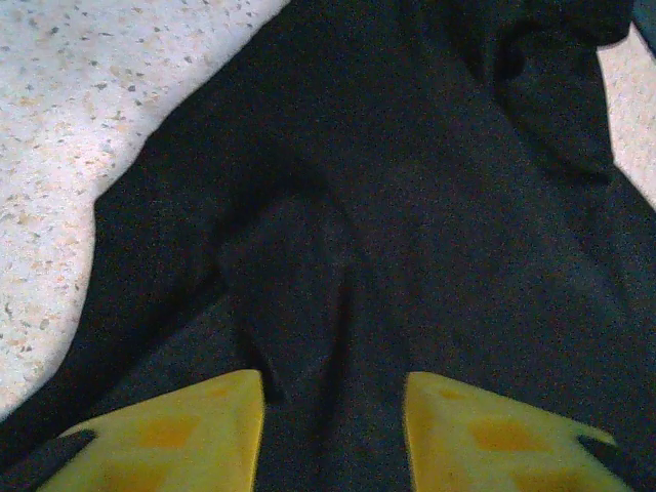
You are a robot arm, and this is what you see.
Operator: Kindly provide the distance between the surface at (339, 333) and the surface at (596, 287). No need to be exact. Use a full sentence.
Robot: The estimated distance from the surface at (596, 287) to the surface at (339, 333) is 21 centimeters.
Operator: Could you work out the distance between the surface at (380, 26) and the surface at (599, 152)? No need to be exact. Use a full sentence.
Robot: In the real scene, the surface at (380, 26) and the surface at (599, 152) are separated by 18 centimeters, point to point.
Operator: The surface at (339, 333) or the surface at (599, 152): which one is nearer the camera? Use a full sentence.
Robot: The surface at (339, 333) and the surface at (599, 152) differ in depth, and the closer of them is the surface at (339, 333).
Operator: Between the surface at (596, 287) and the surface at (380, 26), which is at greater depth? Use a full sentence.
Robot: As for the surface at (596, 287) and the surface at (380, 26), the farther away is the surface at (596, 287).
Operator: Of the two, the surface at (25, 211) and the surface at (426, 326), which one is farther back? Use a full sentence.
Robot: Of the two, the surface at (25, 211) and the surface at (426, 326), the farther is the surface at (426, 326).
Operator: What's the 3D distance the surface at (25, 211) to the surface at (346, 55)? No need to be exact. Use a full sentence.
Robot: The distance from the surface at (25, 211) to the surface at (346, 55) is 16 centimeters.
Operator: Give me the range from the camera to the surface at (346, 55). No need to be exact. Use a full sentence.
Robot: The range from the camera to the surface at (346, 55) is 20 centimeters.
